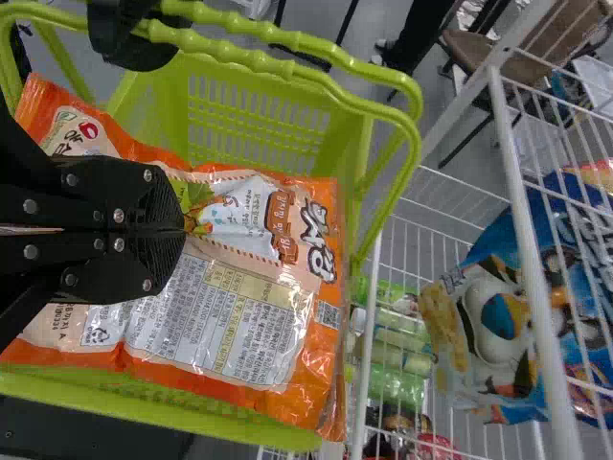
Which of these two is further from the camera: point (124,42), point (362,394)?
I think point (362,394).

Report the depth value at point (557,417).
It's about 20.3 cm away.

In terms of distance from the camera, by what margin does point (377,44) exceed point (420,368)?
Point (377,44) is farther by 146.3 cm.

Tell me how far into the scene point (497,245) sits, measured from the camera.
I'd say 47.8 cm.

